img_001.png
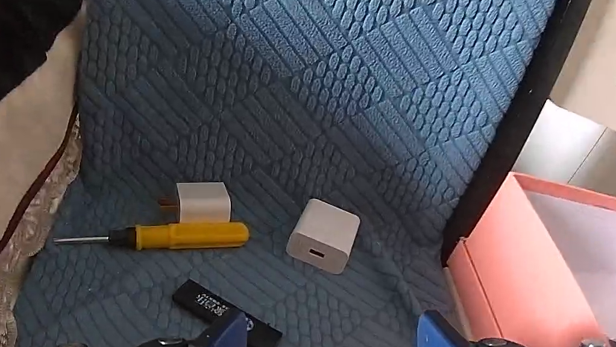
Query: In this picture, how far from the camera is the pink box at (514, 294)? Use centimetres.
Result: 36.6 centimeters, roughly.
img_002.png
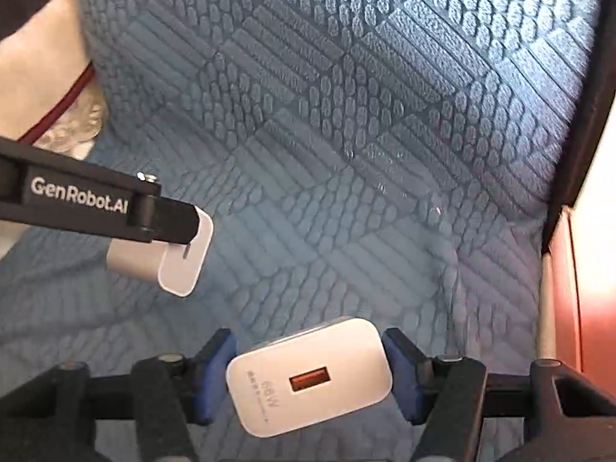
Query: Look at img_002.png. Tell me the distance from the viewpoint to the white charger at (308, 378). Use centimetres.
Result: It's 11.8 centimeters away.
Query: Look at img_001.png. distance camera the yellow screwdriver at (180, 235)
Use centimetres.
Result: Roughly 34.8 centimeters from the viewpoint.
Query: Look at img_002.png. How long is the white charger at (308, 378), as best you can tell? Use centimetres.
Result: I'd say 4.4 centimeters.
